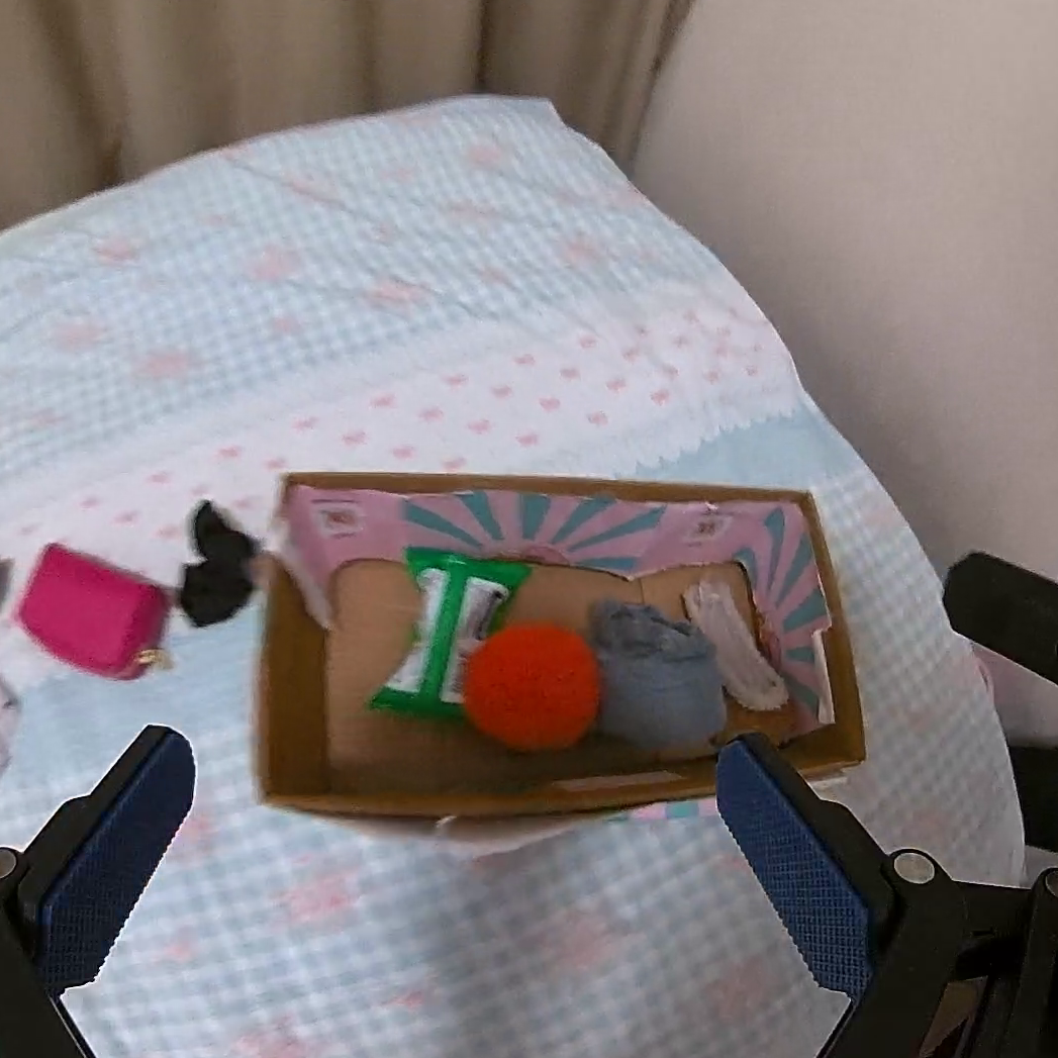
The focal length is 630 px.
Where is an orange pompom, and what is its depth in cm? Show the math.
Pixel: (530, 685)
Edge pixels: (462, 687), (600, 687)
Size in pixels = 600 − 462 = 138 px
Actual size ≈ 7.3 cm
Depth = focal length × actual size ÷ size in pixels = 630 × 7.3 ÷ 138 = 33.3 cm
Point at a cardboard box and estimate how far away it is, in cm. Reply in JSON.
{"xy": [296, 736], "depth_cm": 29.6}
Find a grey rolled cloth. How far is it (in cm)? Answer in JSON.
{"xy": [656, 681], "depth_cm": 29.4}
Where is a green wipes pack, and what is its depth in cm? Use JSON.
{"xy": [451, 638], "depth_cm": 34.7}
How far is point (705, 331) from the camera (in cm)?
49.9
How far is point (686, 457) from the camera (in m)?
0.437
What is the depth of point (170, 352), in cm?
47.2
